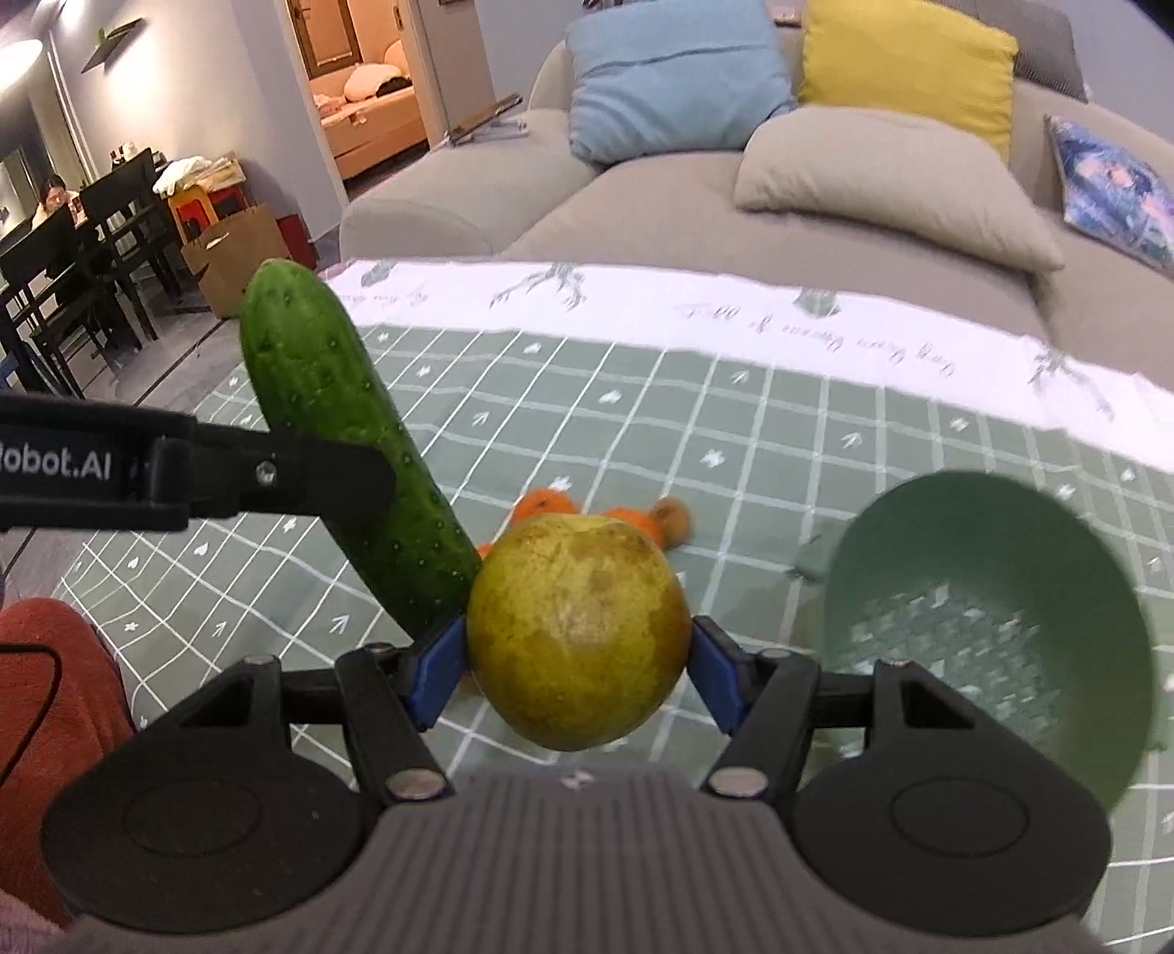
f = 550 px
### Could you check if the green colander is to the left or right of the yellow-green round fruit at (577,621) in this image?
right

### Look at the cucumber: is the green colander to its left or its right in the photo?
right

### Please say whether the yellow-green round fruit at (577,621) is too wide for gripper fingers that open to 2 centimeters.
yep

